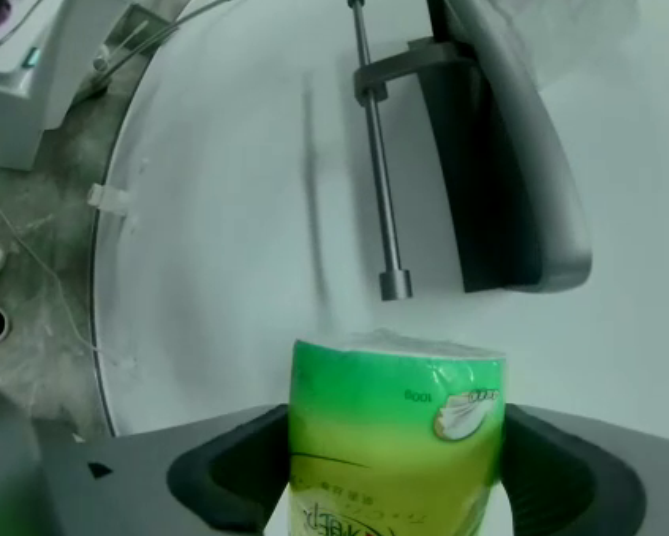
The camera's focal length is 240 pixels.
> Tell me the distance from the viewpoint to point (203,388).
around 307 millimeters
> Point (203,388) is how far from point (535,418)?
around 380 millimeters
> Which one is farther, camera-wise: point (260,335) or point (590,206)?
point (260,335)
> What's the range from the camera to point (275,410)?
around 75 millimeters
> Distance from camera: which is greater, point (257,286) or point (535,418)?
point (257,286)
